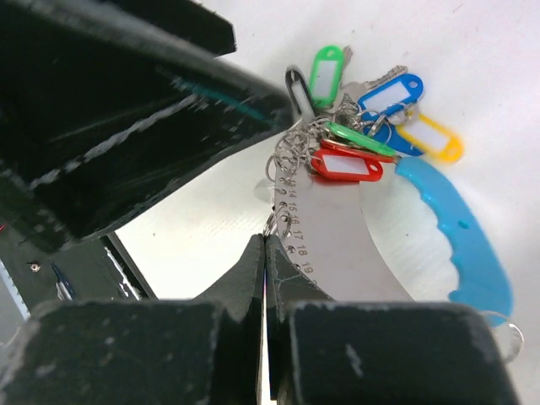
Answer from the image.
Q1. Seen from the reverse side of a transparent slide of this photo, which side of the yellow-tagged key seen at <426, 134> is the green-tagged key seen at <338, 130> on: right or left?
A1. Right.

Q2. If the arm slides the green-tagged key seen at <338, 130> to the right in the image, does that move it away from or toward the yellow-tagged key seen at <426, 134>?
A2. Toward.

